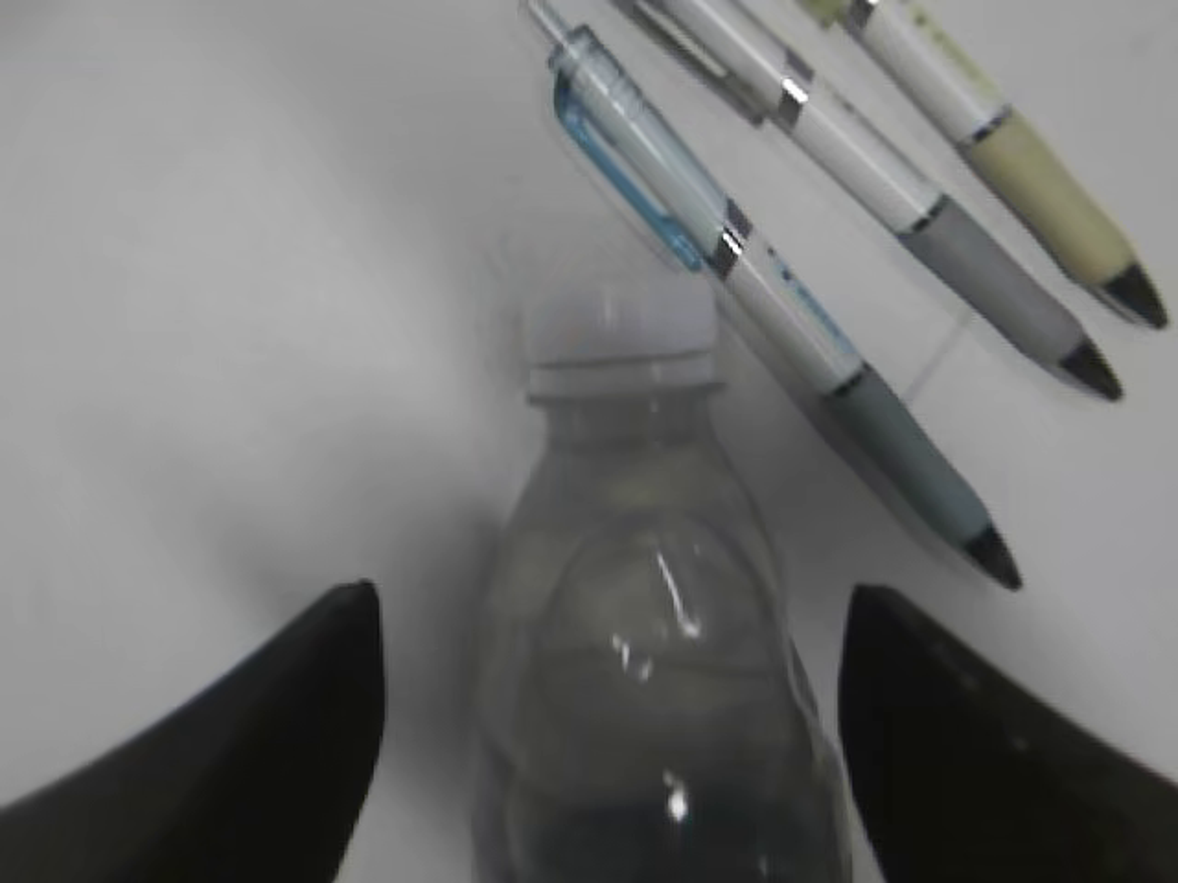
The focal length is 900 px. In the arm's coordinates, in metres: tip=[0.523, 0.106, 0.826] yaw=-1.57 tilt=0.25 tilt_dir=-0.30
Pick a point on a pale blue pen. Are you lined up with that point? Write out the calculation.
Pale blue pen: at (608, 114)
Going straight down, the gripper lands at: (578, 546)
Gap right in the picture ≈ 0.005 m
Gap up in the picture ≈ 0.085 m
Picture right, in the arm's axes = (cos(yaw), sin(yaw)) = (cos(-1.57), sin(-1.57)) = (0.001, -1.000)
Picture up, in the arm's axes = (-sin(yaw), cos(yaw)) = (1.000, 0.001)
Move = gap right × picture right + gap up × picture up = 0.005 × (0.001, -1.000) + 0.085 × (1.000, 0.001) = (0.085, -0.005) m
Goal = tip + move = (0.523, 0.106) + (0.085, -0.005) = (0.608, 0.101) m
Length of the move = √(0.085² + (-0.005)²) = 0.085 m
Lined up (within 0.02 m)? 0.085 ≥ 0.02, so no
